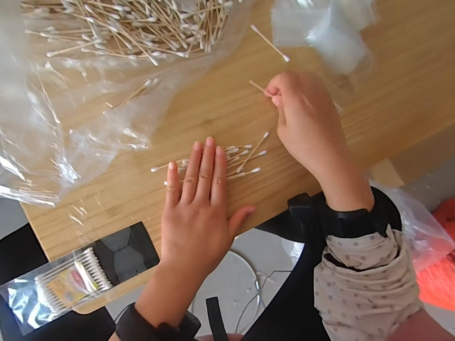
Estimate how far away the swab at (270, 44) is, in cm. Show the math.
Opposite edges: (250, 24), (289, 61)
Physical size ≈ 7.4 cm
Size in pixels = √((289 - 250)² + (61 - 24)²) = 54 px
Focal length ≈ 220 px
Depth = focal length × physical size / size in pixels = 220 × 7.4 / 54 = 30.1 cm
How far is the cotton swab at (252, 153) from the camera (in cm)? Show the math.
Opposite edges: (269, 132), (236, 173)
Physical size ≈ 7.1 cm
Size in pixels = √((269 - 236)² + (173 - 132)²) = 53 px
Depth = focal length × physical size / size in pixels = 220 × 7.1 / 53 = 29.5 cm
